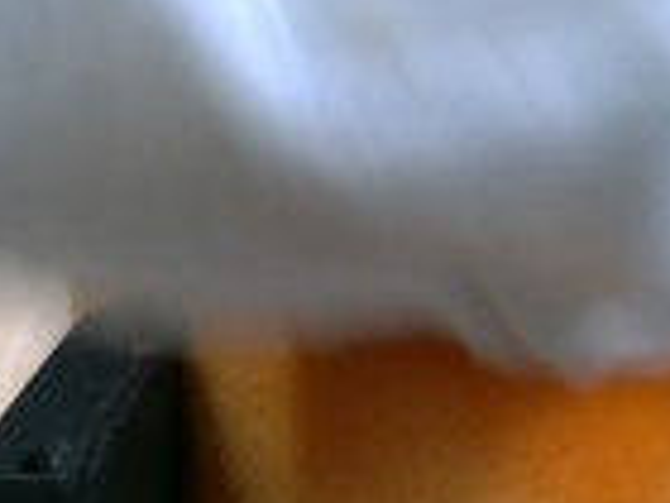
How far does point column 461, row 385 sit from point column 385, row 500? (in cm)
1.0

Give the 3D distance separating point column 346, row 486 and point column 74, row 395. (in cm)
2.1

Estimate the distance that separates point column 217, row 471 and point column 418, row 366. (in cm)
2.0

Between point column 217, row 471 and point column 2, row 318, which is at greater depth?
point column 2, row 318

